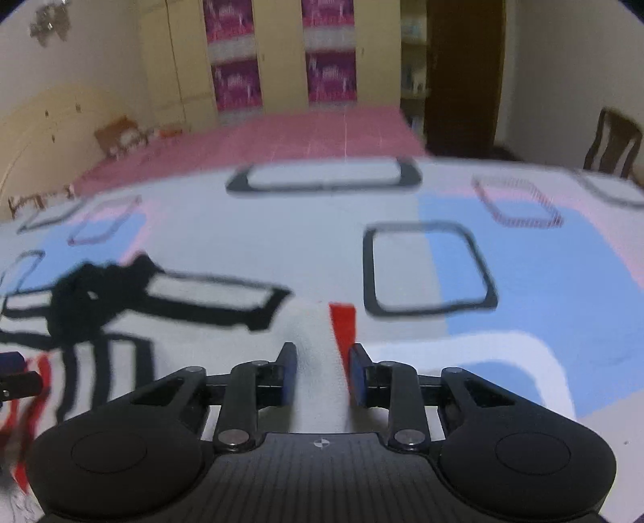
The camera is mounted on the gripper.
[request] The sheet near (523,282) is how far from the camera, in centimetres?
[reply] about 23.2 centimetres
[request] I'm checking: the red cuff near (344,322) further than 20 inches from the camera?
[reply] no
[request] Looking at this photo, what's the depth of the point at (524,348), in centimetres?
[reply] about 18.5 centimetres
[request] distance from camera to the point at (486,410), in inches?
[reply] about 2.4 inches
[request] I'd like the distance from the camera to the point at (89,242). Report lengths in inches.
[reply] about 13.2 inches
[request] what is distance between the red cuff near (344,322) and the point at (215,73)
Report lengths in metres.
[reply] about 2.625 metres
